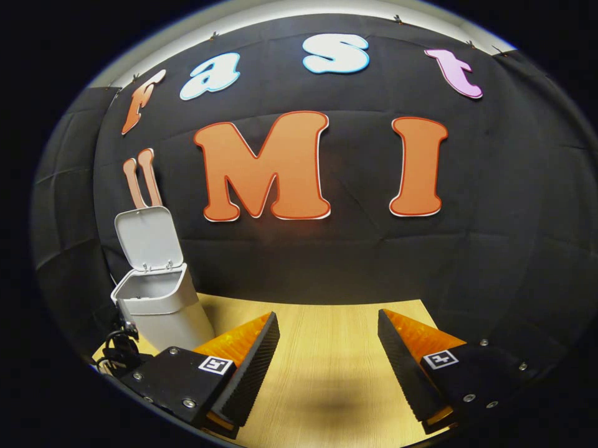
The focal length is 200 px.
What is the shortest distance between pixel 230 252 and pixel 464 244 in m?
0.93

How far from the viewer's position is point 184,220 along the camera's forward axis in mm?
730

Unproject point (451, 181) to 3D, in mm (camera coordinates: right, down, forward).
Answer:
(517, -174, 536)

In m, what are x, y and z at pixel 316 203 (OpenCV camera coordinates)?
(0.056, -0.073, 0.641)

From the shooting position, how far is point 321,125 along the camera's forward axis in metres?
0.55

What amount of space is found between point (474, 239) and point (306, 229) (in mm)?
682

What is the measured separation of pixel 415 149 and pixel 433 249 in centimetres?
41.9

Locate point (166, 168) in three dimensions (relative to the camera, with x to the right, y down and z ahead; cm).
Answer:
(-54.4, -25.3, 66.0)

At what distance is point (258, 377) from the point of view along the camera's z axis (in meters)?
0.08

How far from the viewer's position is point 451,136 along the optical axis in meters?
0.48

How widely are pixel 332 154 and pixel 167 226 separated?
59.7 cm

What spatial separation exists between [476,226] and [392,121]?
1.819 ft

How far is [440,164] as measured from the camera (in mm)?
527

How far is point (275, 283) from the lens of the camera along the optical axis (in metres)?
0.77

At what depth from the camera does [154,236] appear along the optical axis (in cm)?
56.5

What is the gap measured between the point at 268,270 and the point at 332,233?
29.9 cm

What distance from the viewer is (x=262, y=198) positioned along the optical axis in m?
0.66

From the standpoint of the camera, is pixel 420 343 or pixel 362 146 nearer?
pixel 420 343

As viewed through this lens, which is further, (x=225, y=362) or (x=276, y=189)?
(x=276, y=189)

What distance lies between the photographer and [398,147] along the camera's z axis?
541 mm
